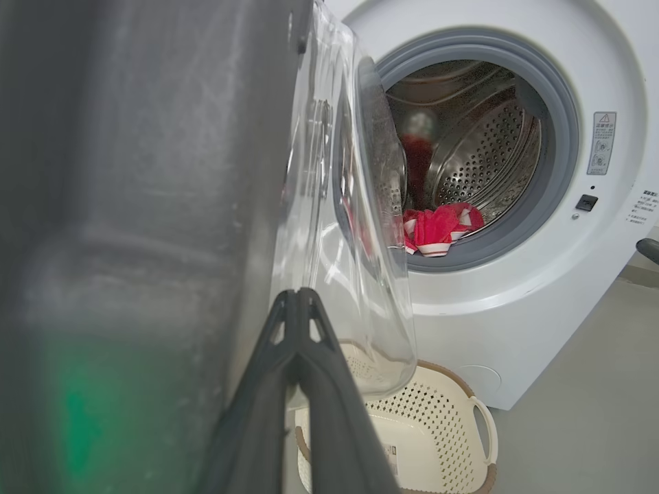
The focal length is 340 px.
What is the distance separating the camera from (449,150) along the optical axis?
716 mm

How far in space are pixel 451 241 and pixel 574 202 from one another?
167mm

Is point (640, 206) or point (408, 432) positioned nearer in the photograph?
point (640, 206)

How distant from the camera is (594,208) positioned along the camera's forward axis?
1.523 ft

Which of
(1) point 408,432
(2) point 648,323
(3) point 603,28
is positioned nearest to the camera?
(3) point 603,28

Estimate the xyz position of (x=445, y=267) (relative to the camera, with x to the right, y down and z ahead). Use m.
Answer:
(0.180, 0.033, 0.541)

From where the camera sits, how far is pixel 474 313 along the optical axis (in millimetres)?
559

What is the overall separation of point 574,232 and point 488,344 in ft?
0.74

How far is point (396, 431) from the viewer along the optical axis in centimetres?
59.5

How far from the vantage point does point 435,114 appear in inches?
27.17

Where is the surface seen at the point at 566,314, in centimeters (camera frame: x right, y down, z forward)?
(36.5, 10.4, 53.9)

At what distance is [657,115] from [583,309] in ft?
0.93

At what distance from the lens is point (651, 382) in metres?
0.81

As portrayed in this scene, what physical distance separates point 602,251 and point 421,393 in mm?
351

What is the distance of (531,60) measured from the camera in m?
0.37

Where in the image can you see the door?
(108, 206)

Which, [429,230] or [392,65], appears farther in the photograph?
[429,230]

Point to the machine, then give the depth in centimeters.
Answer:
[521, 309], 54.3 centimeters

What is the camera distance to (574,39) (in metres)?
0.36
